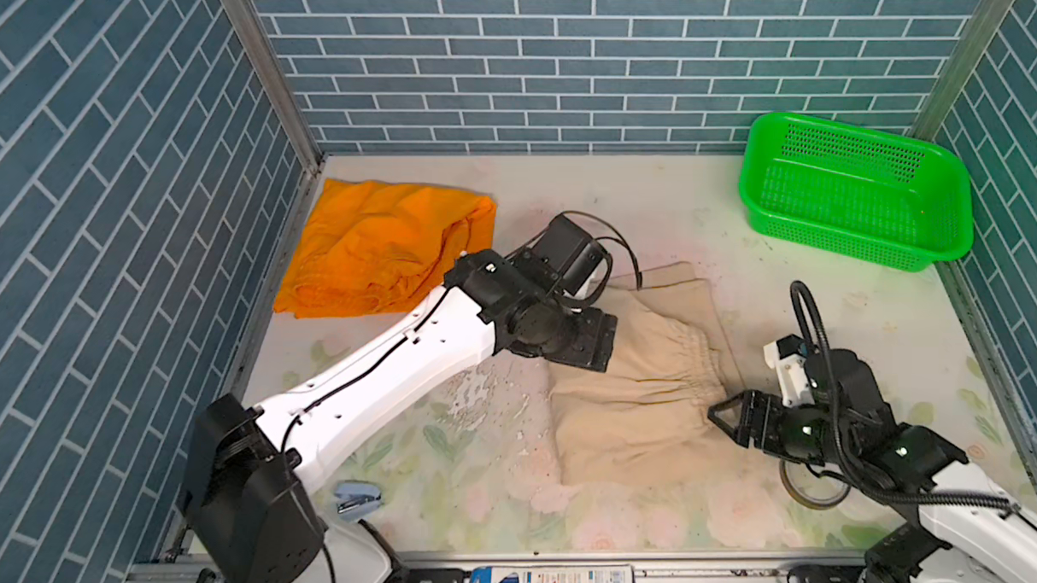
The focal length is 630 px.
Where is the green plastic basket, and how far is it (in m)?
(875, 198), 1.180 m
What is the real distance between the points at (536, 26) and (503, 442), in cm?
66.2
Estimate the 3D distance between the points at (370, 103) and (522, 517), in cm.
78.5
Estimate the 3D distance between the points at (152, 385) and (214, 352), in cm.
15.8
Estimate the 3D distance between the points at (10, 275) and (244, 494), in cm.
42.3
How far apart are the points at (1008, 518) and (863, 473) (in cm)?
12.1
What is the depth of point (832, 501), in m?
0.822
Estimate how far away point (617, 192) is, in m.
1.196
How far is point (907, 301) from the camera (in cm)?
105.2
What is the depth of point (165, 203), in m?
0.847
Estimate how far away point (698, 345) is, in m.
0.929
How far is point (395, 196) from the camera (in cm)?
113.6
